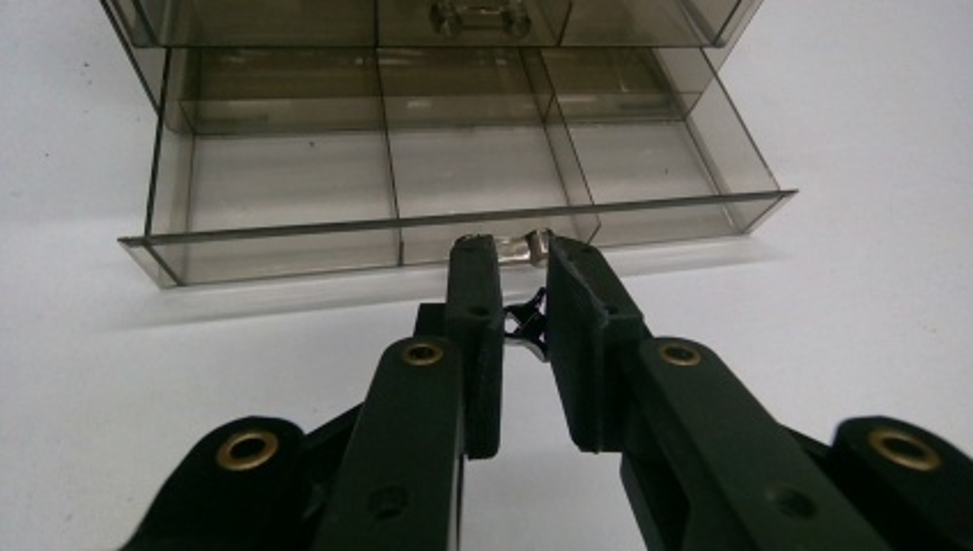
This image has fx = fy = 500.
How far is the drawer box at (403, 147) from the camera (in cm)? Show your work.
Actual size ~ 22.1 cm
Edge pixels: (155, 168), (736, 120)
Size in the image = sqrt((736 - 155)**2 + (168 - 120)**2) = 583 px
Depth = focal length * actual size / size in the image = 500 * 22.1 / 583 = 19.0 cm
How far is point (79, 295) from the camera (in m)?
0.16
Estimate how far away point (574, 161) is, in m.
0.21
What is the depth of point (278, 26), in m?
0.17
